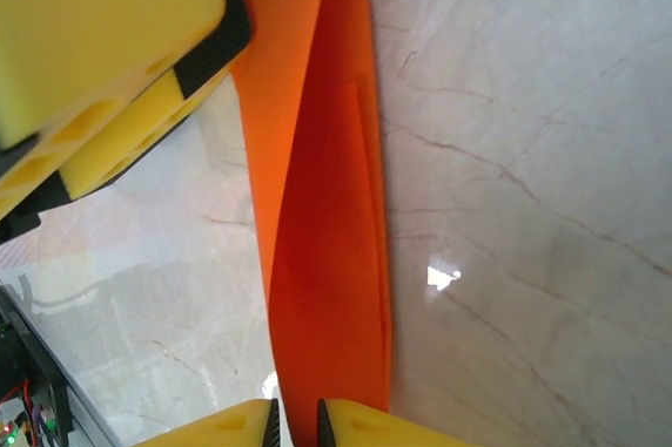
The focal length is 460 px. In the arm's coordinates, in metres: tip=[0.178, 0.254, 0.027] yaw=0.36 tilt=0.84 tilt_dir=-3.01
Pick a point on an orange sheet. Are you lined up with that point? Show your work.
Orange sheet: pixel (304, 73)
Spot straight below the gripper: (316, 410)
Gap right in the image ≈ -0.012 m
Gap up in the image ≈ 0.068 m
Image right, in the arm's axes = (cos(yaw), sin(yaw)) = (cos(0.36), sin(0.36)) = (0.936, 0.352)
Image up, in the arm's axes = (-sin(yaw), cos(yaw)) = (-0.352, 0.936)
Move = gap right × image right + gap up × image up = -0.012 × (0.936, 0.352) + 0.068 × (-0.352, 0.936) = (-0.035, 0.059) m
New position = tip + move = (0.178, 0.254) + (-0.035, 0.059) = (0.143, 0.313) m
Distance to move = √((-0.035)² + 0.059²) = 0.069 m
Lined up (within 0.02 m)? 0.069 ≥ 0.02, so no
